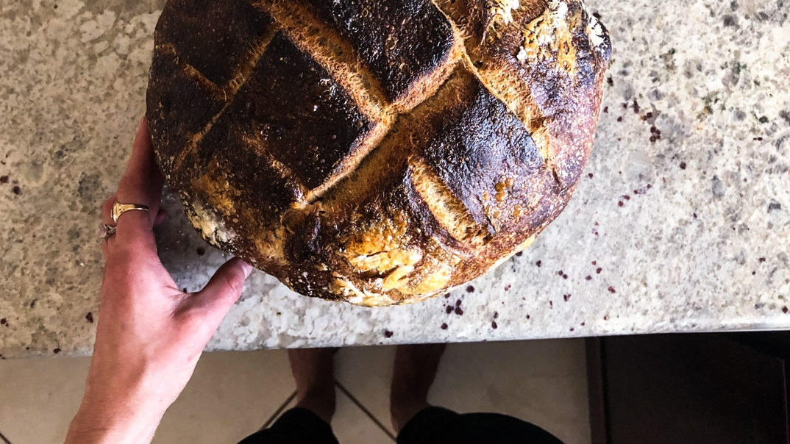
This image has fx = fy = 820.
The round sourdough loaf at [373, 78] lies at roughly 45.8 cm from the camera.
